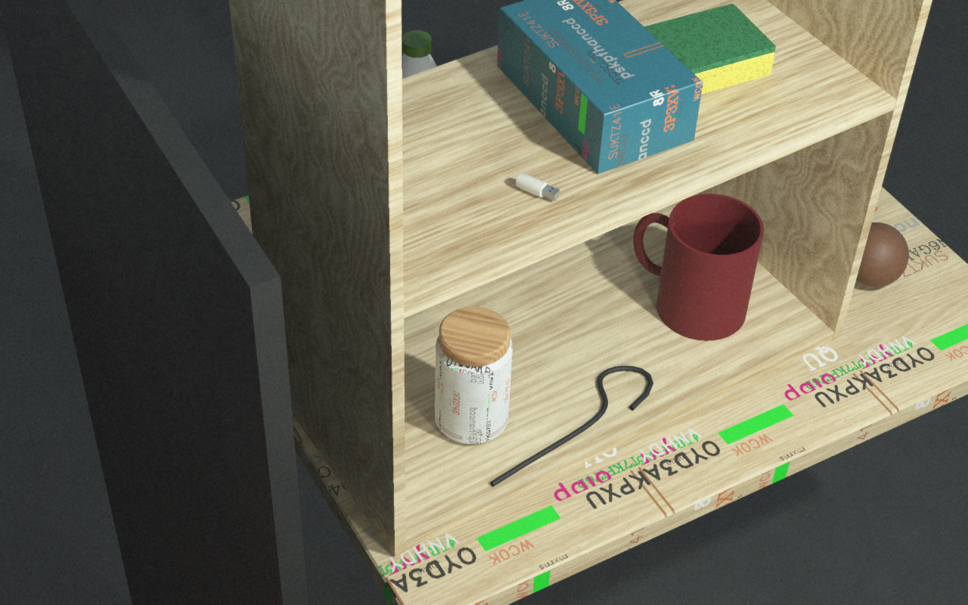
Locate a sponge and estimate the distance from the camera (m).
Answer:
[718,46], 1.355 m

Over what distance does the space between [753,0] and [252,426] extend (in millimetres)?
673

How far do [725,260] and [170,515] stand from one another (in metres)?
0.585

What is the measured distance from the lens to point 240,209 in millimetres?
1686

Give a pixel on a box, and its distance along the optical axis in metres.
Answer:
(599, 79), 1.267 metres

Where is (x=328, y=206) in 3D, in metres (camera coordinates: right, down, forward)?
(-0.117, -0.072, 1.188)

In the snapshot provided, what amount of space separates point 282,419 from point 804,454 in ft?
2.007

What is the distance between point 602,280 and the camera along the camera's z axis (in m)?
1.607

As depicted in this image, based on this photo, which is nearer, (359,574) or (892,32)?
(892,32)

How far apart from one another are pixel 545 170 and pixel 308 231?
0.198 metres

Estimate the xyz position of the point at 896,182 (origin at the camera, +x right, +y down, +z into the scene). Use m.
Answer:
(0.743, -0.216, 2.845)

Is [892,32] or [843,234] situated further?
[843,234]

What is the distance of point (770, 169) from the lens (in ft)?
5.102

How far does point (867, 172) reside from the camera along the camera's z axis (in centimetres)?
143.0

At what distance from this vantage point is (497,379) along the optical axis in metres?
1.390

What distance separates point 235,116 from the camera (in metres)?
2.922

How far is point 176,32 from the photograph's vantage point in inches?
122.18

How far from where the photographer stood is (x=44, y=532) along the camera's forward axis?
224.2cm

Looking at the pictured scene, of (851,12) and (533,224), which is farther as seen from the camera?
(851,12)
